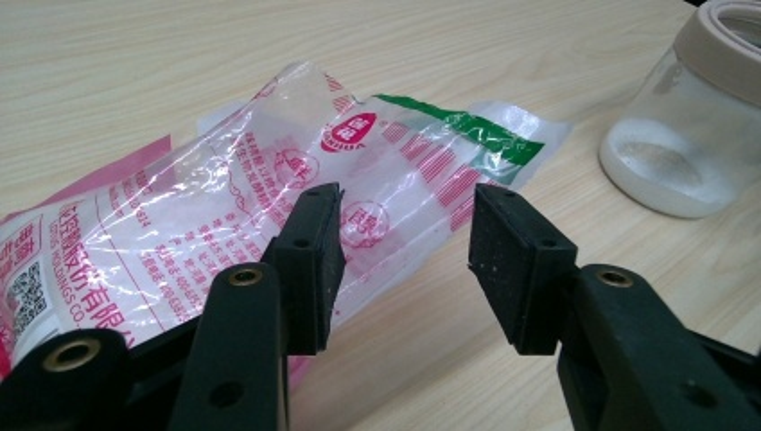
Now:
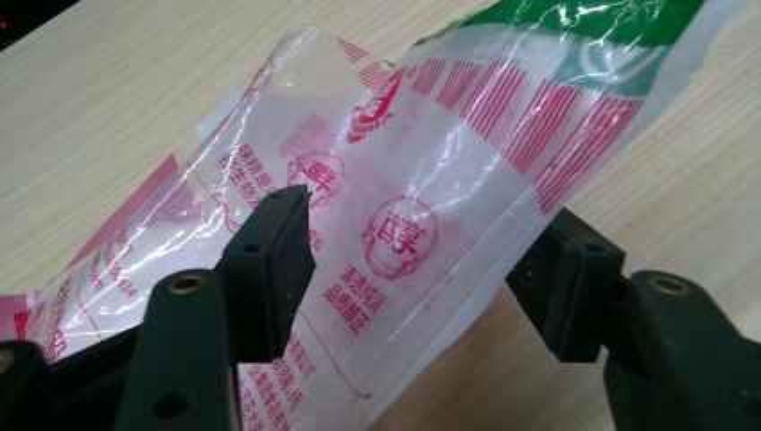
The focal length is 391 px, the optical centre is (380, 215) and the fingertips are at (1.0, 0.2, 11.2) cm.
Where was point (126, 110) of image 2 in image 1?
[87, 80]
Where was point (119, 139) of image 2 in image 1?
[76, 104]
